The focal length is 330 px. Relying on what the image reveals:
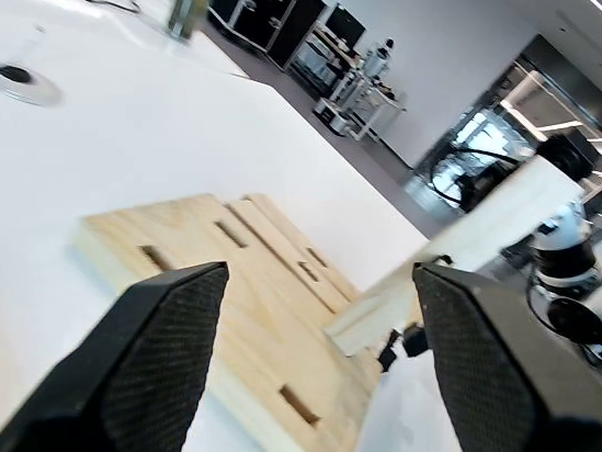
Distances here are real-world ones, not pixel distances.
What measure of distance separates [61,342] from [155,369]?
0.552ft

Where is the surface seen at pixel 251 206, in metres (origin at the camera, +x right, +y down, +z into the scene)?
(-0.055, -0.021, 0.377)

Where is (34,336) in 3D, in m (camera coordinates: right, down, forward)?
(-0.144, 0.060, 0.183)

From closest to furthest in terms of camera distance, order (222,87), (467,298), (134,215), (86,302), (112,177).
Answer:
1. (467,298)
2. (86,302)
3. (134,215)
4. (112,177)
5. (222,87)

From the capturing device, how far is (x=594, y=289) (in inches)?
13.90

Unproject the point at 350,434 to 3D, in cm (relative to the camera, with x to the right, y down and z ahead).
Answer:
(3.6, 15.2, 23.1)

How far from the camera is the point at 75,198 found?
0.878ft

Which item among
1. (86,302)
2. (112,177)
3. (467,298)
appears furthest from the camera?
(112,177)

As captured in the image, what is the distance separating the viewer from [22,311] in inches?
7.41

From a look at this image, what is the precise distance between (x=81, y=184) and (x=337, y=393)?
0.869ft

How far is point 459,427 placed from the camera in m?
0.070

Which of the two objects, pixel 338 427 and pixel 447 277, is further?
pixel 338 427

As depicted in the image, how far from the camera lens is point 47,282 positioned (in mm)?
207

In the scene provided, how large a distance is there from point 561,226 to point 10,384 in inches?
17.63

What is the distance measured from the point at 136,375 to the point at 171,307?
0.050 ft

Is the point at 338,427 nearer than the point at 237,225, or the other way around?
the point at 338,427

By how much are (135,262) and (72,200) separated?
8.5 centimetres

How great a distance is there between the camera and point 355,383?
0.891 feet

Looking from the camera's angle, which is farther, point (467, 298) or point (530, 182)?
point (530, 182)

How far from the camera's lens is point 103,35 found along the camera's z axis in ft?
1.649

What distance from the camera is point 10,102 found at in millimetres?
300

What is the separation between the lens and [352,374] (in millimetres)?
277

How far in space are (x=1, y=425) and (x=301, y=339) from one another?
182 millimetres
